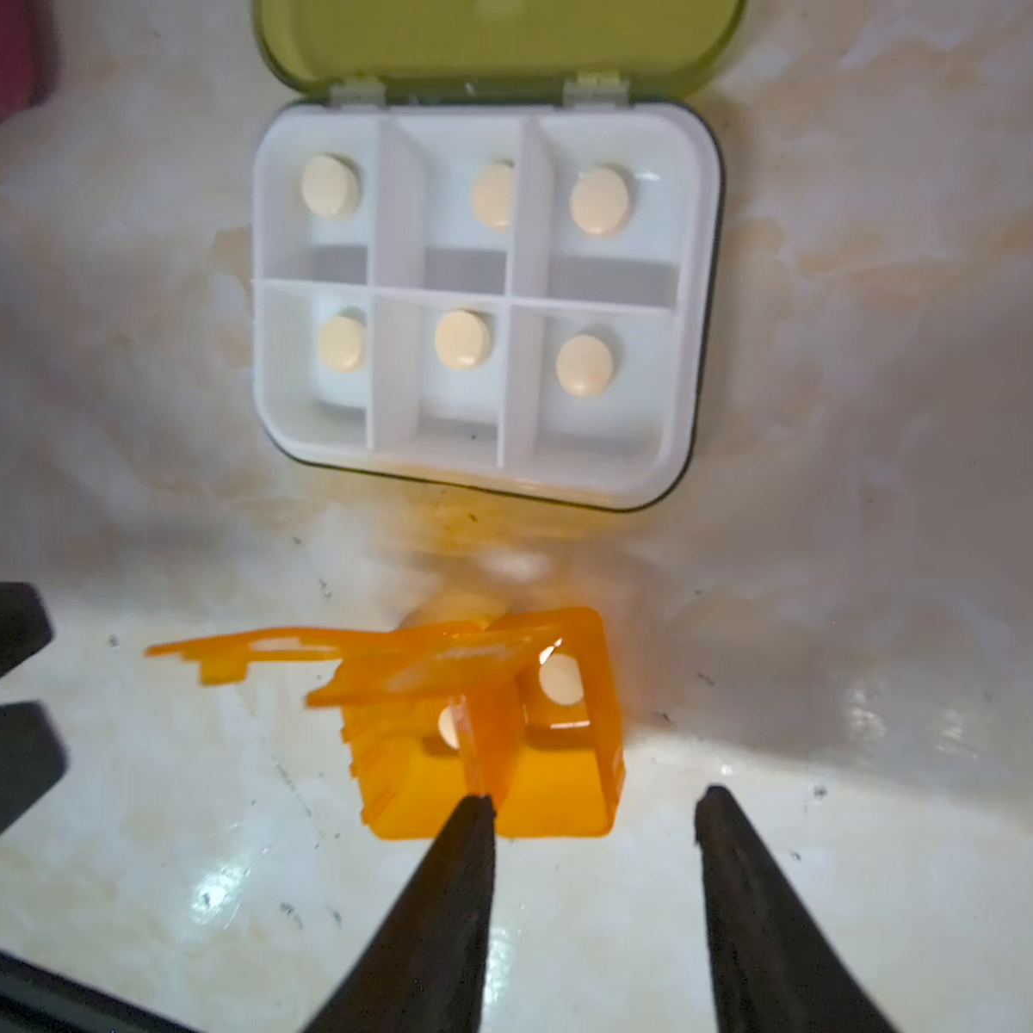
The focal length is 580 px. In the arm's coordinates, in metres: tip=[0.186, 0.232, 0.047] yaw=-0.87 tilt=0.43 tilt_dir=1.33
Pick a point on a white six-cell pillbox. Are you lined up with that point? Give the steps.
White six-cell pillbox: at (405, 263)
Spot straight below the gripper: (648, 721)
Offset right in the image ≈ -0.051 m
Offset up in the image ≈ 0.094 m
Image right, in the arm's axes = (cos(yaw), sin(yaw)) = (cos(-0.87), sin(-0.87)) = (0.645, -0.764)
Image up, in the arm's axes = (-sin(yaw), cos(yaw)) = (0.764, 0.645)
Move = offset right × image right + offset up × image up = -0.051 × (0.645, -0.764) + 0.094 × (0.764, 0.645) = (0.039, 0.100) m
Goal = tip + move = (0.186, 0.232) + (0.039, 0.100) = (0.225, 0.332) m
Distance to move = √(0.039² + 0.100²) = 0.107 m
Lined up (within 0.02 m)? 0.107 ≥ 0.02, so no
